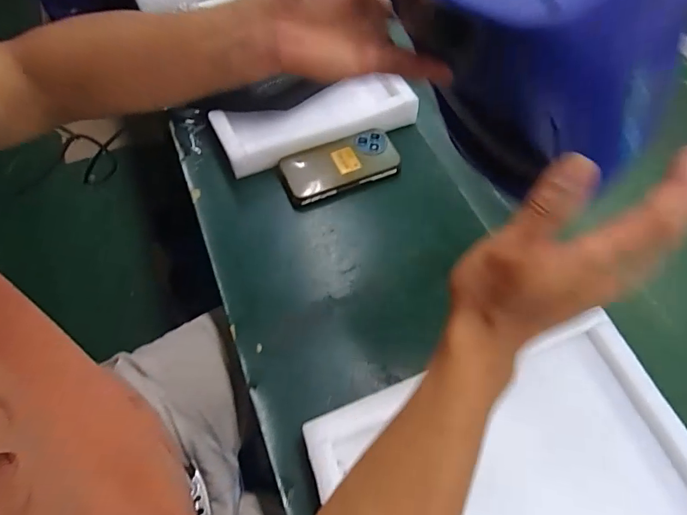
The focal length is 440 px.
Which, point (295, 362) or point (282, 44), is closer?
point (282, 44)

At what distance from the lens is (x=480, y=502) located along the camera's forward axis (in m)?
0.453

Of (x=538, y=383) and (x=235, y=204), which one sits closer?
(x=538, y=383)

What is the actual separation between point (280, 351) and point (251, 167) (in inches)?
10.00

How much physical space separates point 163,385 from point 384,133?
447 mm

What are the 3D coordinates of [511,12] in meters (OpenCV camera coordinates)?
(0.086, -0.125, 0.211)

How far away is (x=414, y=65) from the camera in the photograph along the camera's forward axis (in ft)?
0.954

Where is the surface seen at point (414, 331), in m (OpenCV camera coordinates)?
(0.084, 0.085, 0.518)

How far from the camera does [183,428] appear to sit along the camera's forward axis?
21.06 inches

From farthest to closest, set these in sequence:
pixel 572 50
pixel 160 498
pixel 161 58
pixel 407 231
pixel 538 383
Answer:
pixel 407 231, pixel 538 383, pixel 160 498, pixel 161 58, pixel 572 50

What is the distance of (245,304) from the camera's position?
52.3cm

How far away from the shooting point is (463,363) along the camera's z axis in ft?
0.791

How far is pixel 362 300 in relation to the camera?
0.537 metres

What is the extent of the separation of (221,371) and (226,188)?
9.63 inches

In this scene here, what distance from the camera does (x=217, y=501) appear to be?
0.507m

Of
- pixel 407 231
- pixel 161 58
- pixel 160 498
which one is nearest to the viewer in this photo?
pixel 161 58

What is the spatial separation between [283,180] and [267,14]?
0.324m

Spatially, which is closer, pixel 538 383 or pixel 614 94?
pixel 614 94

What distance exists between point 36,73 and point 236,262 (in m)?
0.272

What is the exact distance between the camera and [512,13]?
0.692 ft

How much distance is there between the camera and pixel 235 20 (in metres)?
0.295

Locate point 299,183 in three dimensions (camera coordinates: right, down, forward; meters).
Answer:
(-0.059, -0.100, 0.586)

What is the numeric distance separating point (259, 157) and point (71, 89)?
26.4 centimetres
